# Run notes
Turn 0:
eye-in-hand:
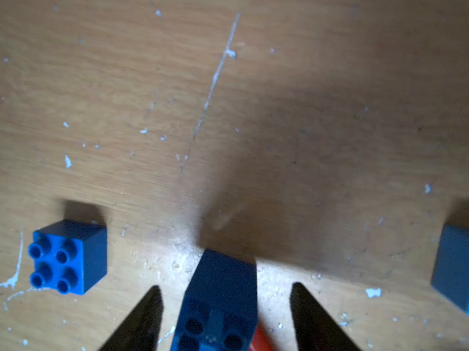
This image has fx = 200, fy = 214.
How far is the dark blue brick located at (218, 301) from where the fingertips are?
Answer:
That's about 0.5 inches.
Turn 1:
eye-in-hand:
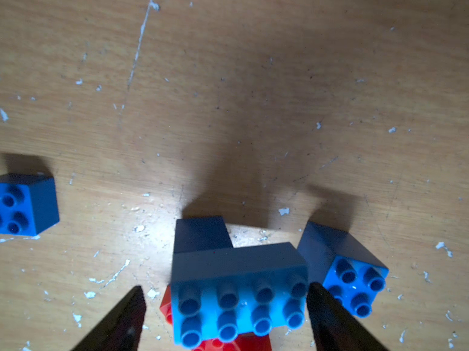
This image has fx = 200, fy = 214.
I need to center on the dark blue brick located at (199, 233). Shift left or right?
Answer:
Looks like left.
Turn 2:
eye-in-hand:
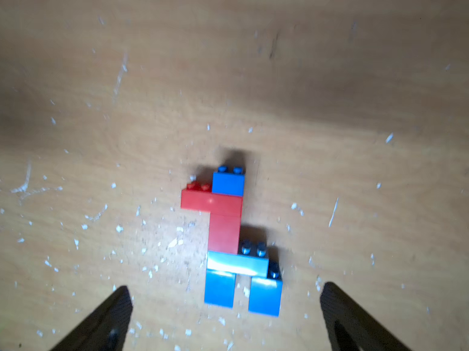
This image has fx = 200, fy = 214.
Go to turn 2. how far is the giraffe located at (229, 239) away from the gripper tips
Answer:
roughly 4.1 inches
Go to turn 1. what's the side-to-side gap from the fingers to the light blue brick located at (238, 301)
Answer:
About 0.2 inches right, I think.
